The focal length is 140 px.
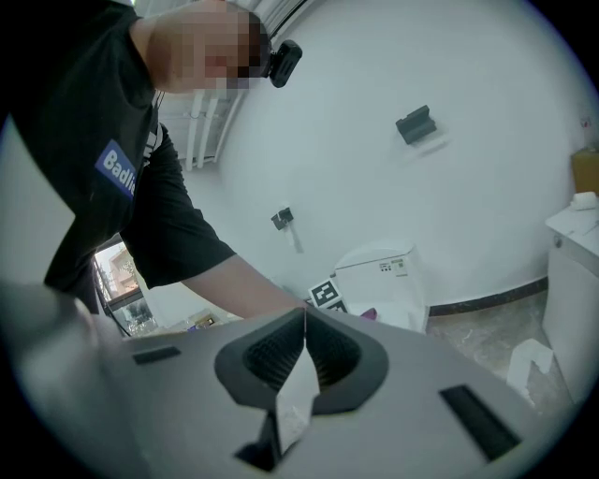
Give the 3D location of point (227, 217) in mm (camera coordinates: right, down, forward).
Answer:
(-1100, -327, 1935)

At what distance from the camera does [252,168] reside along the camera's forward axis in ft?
4.545

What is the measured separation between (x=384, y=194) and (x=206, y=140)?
2150 millimetres

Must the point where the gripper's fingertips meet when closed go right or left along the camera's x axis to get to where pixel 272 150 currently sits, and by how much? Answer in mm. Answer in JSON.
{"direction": "left", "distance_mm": 253}

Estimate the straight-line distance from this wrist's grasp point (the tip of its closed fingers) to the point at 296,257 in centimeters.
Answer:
127.2

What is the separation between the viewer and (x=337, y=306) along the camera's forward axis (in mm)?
296

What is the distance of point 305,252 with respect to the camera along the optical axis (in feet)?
4.125

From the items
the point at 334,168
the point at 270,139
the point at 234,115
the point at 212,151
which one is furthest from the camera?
the point at 212,151

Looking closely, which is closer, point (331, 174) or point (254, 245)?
point (331, 174)

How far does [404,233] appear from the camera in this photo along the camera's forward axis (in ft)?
2.212

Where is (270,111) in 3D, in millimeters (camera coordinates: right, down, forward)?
(-276, -1126, 976)

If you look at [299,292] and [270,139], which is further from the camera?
[299,292]

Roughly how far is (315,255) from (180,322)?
1.716 metres

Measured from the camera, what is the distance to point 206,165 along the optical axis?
6.278 feet

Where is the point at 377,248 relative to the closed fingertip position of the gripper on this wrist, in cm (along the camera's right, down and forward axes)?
(32.4, -1.6, 44.7)

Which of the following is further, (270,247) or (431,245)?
(270,247)

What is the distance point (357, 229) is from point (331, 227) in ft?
0.643

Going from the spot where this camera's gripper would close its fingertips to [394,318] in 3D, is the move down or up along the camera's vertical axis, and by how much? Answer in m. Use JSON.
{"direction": "down", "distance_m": 0.222}

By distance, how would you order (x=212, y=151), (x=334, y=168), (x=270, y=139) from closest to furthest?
(x=334, y=168) → (x=270, y=139) → (x=212, y=151)

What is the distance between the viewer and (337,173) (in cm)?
82.7

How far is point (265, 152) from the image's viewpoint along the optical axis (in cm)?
118.4

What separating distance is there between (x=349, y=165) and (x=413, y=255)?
1.980 ft

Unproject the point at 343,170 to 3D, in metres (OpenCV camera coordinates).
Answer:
(0.249, -0.422, 0.797)

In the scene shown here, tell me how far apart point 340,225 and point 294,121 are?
2.825 ft

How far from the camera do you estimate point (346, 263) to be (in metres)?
0.666

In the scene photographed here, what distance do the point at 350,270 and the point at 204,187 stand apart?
228.0 cm

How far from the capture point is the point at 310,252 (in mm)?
1217
